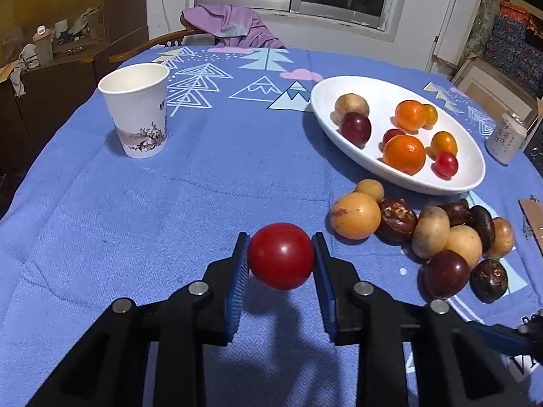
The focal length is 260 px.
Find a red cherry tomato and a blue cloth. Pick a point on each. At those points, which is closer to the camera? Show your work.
Red cherry tomato: at (280, 253), depth ≈ 10.0 cm
Blue cloth: at (98, 225), depth ≈ 17.2 cm
Comparison: 10.0 < 17.2
Closer to the camera: red cherry tomato
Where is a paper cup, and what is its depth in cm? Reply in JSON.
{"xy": [133, 91], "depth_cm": 18.2}
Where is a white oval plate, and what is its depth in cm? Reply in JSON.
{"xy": [383, 96], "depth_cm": 38.4}
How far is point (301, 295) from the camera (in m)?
0.163
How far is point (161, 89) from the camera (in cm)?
20.6
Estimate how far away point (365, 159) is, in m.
0.225
